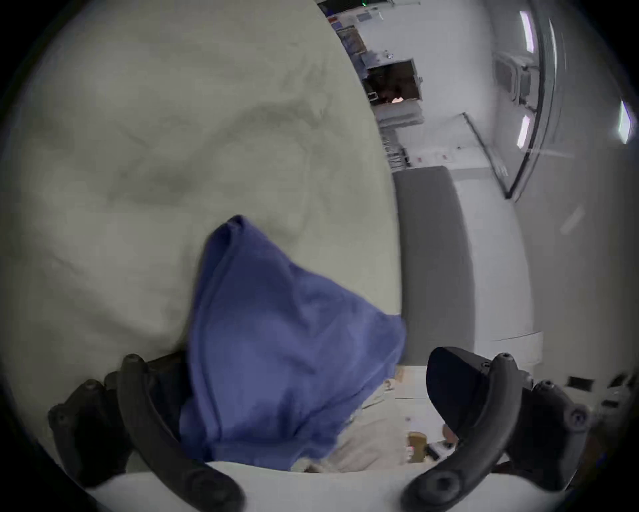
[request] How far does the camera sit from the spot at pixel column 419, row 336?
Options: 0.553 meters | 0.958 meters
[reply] 0.958 meters
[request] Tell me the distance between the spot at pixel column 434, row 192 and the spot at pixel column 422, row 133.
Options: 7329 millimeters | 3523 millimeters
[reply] 7329 millimeters
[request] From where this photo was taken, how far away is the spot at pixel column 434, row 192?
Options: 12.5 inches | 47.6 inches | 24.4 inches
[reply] 47.6 inches
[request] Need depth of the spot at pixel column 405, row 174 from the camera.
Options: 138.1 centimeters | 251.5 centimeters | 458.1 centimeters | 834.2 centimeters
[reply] 138.1 centimeters
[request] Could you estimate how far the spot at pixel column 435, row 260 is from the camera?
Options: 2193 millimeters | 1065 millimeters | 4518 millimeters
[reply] 1065 millimeters
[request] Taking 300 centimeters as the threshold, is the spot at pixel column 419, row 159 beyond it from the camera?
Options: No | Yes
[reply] Yes
